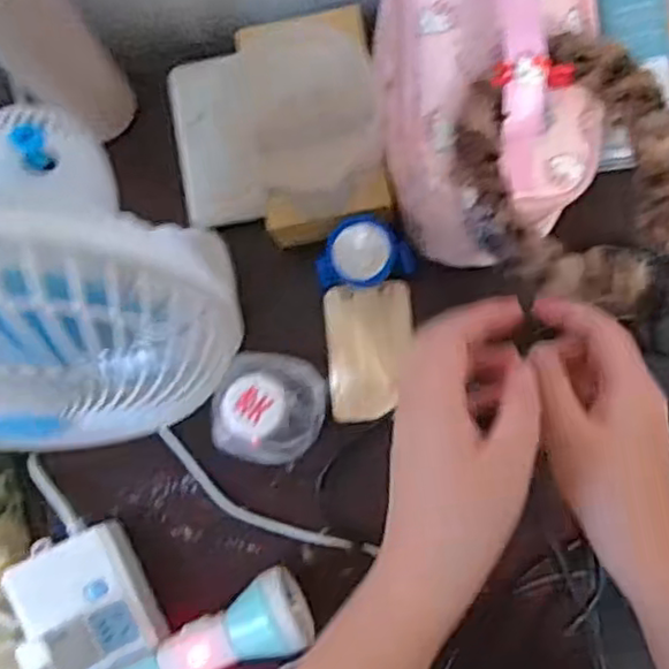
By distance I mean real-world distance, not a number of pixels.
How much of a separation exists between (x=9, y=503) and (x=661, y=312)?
25.03 inches

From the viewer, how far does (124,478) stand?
1.962 ft

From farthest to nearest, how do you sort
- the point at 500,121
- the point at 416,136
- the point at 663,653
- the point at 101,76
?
the point at 101,76 → the point at 416,136 → the point at 500,121 → the point at 663,653

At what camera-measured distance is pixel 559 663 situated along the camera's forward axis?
53.7 centimetres

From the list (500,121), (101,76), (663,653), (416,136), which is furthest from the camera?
(101,76)

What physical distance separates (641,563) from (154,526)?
0.383 metres

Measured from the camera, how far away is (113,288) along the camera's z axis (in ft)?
1.074

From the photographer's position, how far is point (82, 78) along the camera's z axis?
0.569m

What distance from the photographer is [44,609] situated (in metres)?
0.559

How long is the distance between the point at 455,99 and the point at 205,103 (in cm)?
21.2

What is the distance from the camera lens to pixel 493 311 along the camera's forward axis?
0.370 metres

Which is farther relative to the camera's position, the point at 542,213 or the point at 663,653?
the point at 542,213

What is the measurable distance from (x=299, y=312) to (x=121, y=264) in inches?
12.08

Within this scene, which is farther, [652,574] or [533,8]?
[533,8]

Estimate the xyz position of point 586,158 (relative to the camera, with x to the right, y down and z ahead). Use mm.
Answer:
(160, -110, 483)

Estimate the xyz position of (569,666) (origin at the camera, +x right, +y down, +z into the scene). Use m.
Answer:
(0.178, 0.251, 0.536)

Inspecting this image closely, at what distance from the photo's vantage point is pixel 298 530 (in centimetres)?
58.5

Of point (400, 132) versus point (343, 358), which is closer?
point (400, 132)

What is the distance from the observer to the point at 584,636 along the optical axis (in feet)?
1.769

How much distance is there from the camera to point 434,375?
0.358 meters

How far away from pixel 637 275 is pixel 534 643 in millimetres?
286

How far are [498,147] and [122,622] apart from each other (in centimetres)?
43.5

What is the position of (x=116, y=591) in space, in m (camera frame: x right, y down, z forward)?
(-0.170, 0.201, 0.571)
